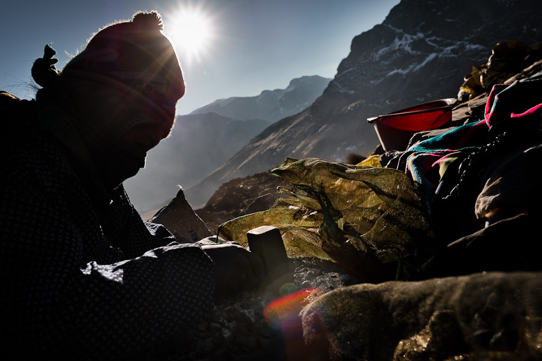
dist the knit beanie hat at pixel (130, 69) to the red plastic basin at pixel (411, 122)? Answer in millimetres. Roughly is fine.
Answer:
1031 millimeters
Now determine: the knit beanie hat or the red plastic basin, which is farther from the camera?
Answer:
the red plastic basin
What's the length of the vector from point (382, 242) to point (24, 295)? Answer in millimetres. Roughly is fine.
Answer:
649 millimeters
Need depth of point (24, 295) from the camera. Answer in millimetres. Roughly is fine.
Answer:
485 millimeters
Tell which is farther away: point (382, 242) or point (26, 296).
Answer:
point (382, 242)
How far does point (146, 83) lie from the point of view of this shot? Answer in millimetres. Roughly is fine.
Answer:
651 millimeters
